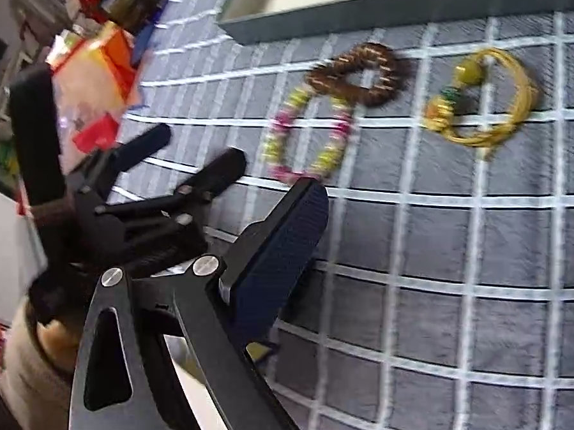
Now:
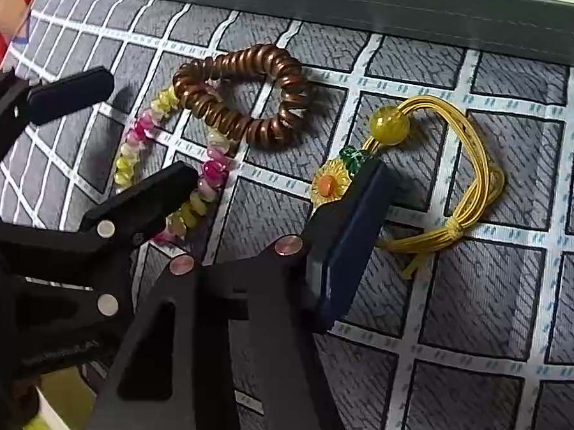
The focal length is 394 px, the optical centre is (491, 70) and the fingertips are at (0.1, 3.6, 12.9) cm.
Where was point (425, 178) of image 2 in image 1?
[476, 95]
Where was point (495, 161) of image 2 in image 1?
[531, 77]
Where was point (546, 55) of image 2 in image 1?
[538, 7]
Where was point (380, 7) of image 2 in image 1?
[433, 4]
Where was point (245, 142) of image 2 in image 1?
[361, 106]
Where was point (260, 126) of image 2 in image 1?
[372, 92]
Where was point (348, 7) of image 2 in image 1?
[411, 8]
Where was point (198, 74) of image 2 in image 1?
[322, 73]
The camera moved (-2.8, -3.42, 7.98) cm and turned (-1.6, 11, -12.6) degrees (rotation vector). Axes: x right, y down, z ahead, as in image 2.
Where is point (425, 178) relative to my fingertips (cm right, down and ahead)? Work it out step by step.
In image 1: (476, 95)
Lens distortion: small
Corrected for the turn = (476, 95) rotated by (1.6, -11, 12.6) degrees = (395, 72)
Shift in y = 72 - 178 = -106 px
Pixels from centre = 72 - 70 = 2 px
Depth = (focal length × move down - pixels from centre × move ahead) / shift = (394 × (-3.42) - 2 × 7.98) / (-106) = (-1347.48 - 15.96) / (-106) = -1363.44 / (-106) = 12.9 cm
Right of the camera ≈ -2.3 cm
Down from the camera ≈ 3.7 cm
Offset = (right, down, depth) - fingertips = (-2.3, 3.7, 12.9) - (0.1, 3.6, 12.9) = (-2.4, 0.1, 0.0) cm
Would closing now pinch that exact spot? maybe
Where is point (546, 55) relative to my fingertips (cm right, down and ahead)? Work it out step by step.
In image 1: (538, 7)
Lens distortion: small
Corrected for the turn = (538, 7) rotated by (1.6, -11, 12.6) degrees = (477, 0)
Shift in x = 477 - 546 = -69 px
Pixels from centre = 477 - 491 = -14 px
Depth = (focal length × move right - pixels from centre × move ahead) / shift = (394 × (-2.8) - (-14) × 7.98) / (-69) = (-1103.2 - (-111.72)) / (-69) = -991.48 / (-69) = 14.4 cm
Right of the camera = (x - centre x) × depth / focal length = (546 - 491) × 14.4 / 394 = 2.0 cm
Down from the camera = (y - centre y) × depth / focal length = (55 - 70) × 14.4 / 394 = -0.5 cm
Offset = (right, down, depth) - fingertips = (2.0, -0.5, 14.4) - (0.1, 3.6, 12.9) = (1.9, -4.1, 1.5) cm
Would closing now pinch that exact spot? no
